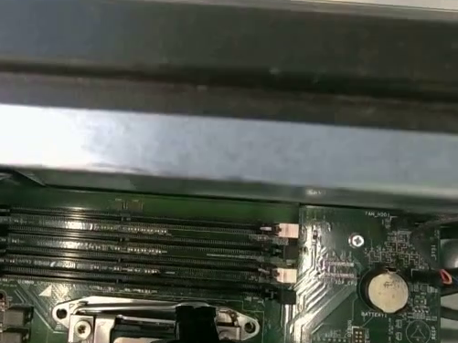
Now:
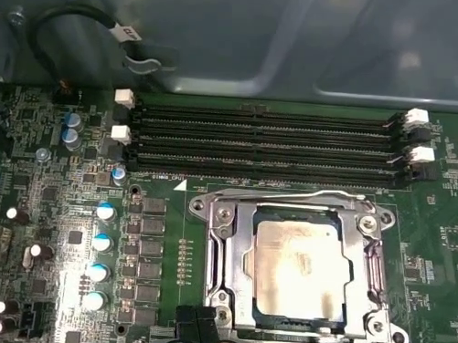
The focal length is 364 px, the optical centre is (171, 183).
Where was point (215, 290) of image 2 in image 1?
out of view
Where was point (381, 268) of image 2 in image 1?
out of view
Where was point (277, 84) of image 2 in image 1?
[145, 186]
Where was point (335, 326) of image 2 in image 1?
out of view
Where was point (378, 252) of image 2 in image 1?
out of view
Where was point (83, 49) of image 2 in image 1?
out of view
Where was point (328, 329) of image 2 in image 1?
out of view
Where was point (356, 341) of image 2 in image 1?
out of view
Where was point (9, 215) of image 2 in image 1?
out of view
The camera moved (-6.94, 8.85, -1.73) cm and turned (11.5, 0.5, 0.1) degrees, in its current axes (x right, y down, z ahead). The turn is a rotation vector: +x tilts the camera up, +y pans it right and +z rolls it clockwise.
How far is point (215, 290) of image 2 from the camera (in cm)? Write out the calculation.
Same point in image 1: out of view, so can't triangulate
Depth by eye ≈ 16.5 cm
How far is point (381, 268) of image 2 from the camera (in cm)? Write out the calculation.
Same point in image 1: out of view, so can't triangulate
Depth by eye ≈ 16.8 cm
